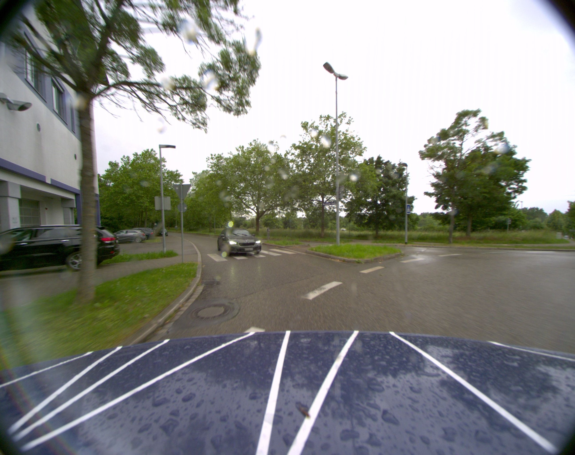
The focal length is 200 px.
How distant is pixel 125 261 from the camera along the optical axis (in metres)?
9.66

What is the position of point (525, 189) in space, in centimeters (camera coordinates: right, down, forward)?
(1992, -336, 1696)

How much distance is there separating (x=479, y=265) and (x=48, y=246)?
16.0m

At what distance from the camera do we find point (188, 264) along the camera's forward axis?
8.61 metres

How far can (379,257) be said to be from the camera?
355 inches

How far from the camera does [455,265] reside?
26.4ft

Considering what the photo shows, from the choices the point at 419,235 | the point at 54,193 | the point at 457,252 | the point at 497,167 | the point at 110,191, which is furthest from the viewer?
the point at 110,191

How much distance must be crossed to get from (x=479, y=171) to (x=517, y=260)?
8.57 m

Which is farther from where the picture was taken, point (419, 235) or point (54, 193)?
point (419, 235)

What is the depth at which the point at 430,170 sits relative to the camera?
13013 millimetres

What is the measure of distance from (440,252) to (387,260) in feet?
16.2

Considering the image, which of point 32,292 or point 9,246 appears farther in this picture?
point 9,246

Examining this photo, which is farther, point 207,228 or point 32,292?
point 207,228

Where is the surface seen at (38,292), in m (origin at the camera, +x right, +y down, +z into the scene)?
(-6.63, 1.66, 5.35)

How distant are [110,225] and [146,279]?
4703 cm

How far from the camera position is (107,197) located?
102 ft

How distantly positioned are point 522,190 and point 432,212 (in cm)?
676

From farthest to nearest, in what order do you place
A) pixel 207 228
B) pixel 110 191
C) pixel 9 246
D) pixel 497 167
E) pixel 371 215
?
pixel 207 228 > pixel 110 191 > pixel 371 215 > pixel 497 167 > pixel 9 246

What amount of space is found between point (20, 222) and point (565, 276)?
2449 cm

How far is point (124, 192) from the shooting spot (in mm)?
30075

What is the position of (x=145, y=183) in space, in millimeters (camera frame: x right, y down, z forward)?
(-21676, -6930, 30513)

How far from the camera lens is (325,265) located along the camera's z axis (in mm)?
8396

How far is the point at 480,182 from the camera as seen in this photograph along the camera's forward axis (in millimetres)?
13312
